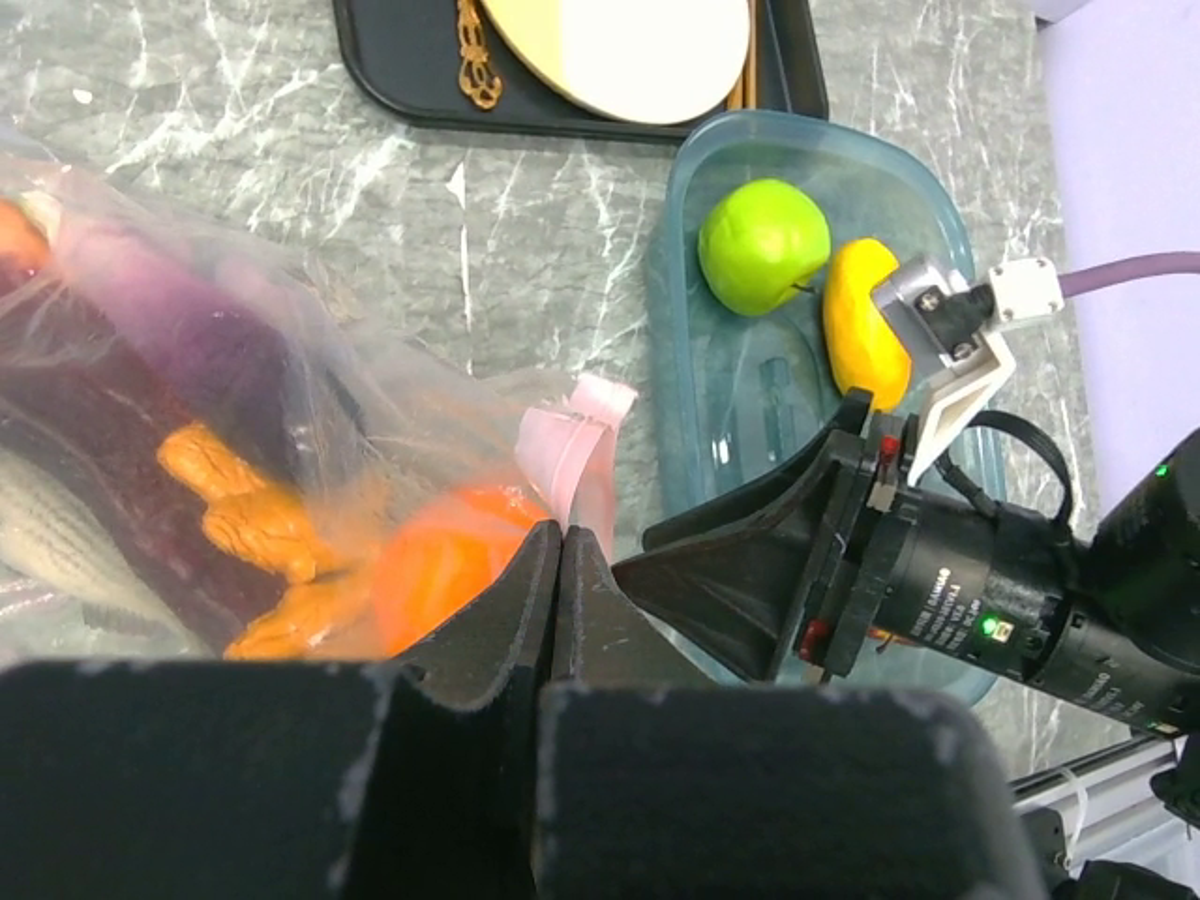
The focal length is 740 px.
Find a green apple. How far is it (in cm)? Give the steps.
Position in the image: (764, 239)
Endpoints: (712, 292), (808, 197)
Size in the image = √((808 - 712)² + (292 - 197)²) = 135 px
Actual size ≈ 7.9 cm
Distance from the camera = focal length · actual size / size in the image = 740 · 7.9 / 135 = 43.3 cm
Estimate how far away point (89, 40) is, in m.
0.337
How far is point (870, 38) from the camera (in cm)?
59.8
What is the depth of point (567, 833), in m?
0.029
